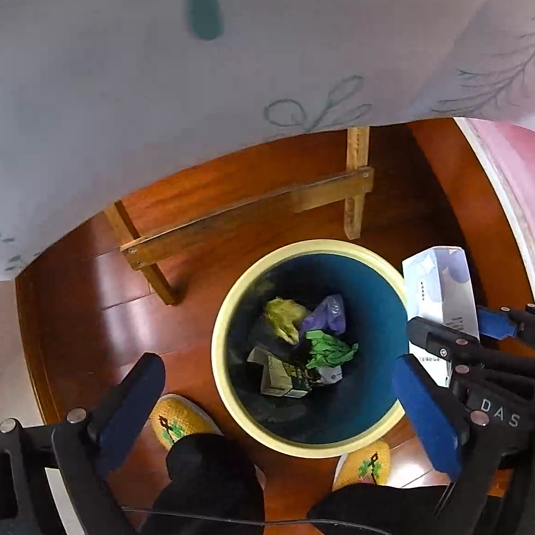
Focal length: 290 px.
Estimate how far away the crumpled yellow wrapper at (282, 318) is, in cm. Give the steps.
Actual size ≈ 5.9 cm
Endpoints: (276, 336), (291, 299)
Size in the image = √((291 − 276)² + (336 − 299)²) = 40 px
Distance = focal length × actual size ÷ size in the image = 290 × 5.9 ÷ 40 = 42.8 cm
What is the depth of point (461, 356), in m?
0.109
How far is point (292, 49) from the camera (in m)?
0.044
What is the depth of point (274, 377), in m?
0.408
